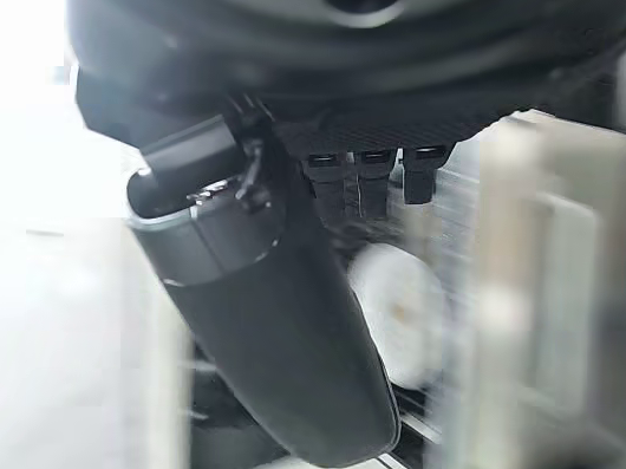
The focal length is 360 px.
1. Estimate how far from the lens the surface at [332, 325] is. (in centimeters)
7.8
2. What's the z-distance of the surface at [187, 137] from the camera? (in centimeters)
6.5
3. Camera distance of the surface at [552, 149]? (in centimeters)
29.6
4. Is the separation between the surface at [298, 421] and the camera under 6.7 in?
yes
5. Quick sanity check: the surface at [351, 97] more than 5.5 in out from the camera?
no
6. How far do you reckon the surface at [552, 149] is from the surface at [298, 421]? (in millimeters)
317
